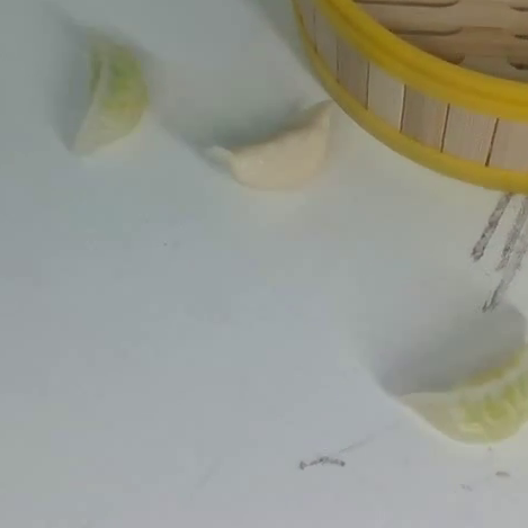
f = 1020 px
Query: need width of the pale green dumpling at pixel 118,82
Reply in plain English.
Result: It measures about 1.0 in.
Query: What is the depth value of the pale green dumpling at pixel 118,82? Reply in plain English.
Result: 17.7 in.
